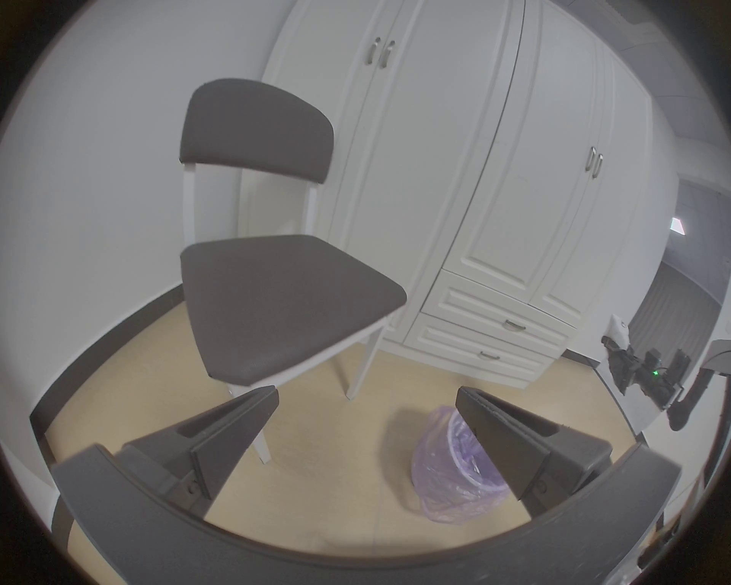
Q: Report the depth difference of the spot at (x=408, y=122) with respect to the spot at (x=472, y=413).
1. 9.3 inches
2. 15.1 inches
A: 2
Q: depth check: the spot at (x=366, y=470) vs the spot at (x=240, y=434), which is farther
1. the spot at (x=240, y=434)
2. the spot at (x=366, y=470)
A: 2
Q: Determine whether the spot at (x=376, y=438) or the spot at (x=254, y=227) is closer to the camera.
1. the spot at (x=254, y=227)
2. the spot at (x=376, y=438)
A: 2
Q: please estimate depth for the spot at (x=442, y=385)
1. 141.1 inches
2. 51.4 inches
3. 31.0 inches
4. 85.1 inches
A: 3
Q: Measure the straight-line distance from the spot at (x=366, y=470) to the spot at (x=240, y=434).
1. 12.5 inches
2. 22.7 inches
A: 2
